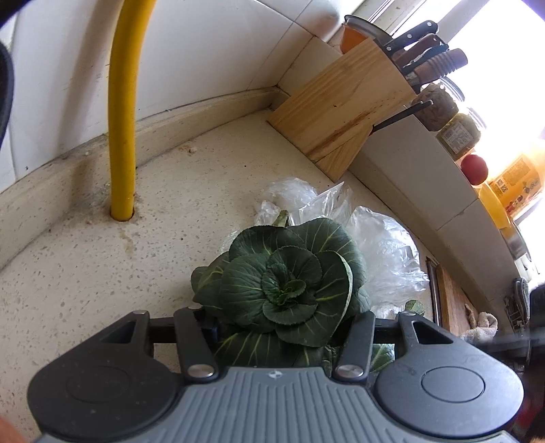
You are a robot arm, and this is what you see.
(1) What is the distance between the camera and point (x=188, y=42) in cm? Roughly is fine.
Solution: 15 centimetres.
(2) What is the distance between the camera and point (x=460, y=126) in cm? Roughly is fine.
Solution: 37 centimetres.
(3) What is the distance between the camera and point (x=200, y=119) in cm? Roughly is fine.
Solution: 25 centimetres.
(4) What is the distance between the camera and point (x=266, y=259) in cm? Roughly is fine.
Solution: 10 centimetres.
(5) What is the distance between the camera and point (x=246, y=216) in cm? Roughly is fine.
Solution: 24 centimetres.
(6) What is the distance between the camera and point (x=278, y=241) in cm? Roughly is fine.
Solution: 11 centimetres.
(7) Say the depth of point (x=162, y=216). Give it in cm. Roughly is fine.
Solution: 19 centimetres.
(8) Determine the distance from point (x=266, y=259) to point (x=162, y=216). Give it in cm. Roughly is fine.
Solution: 13 centimetres.
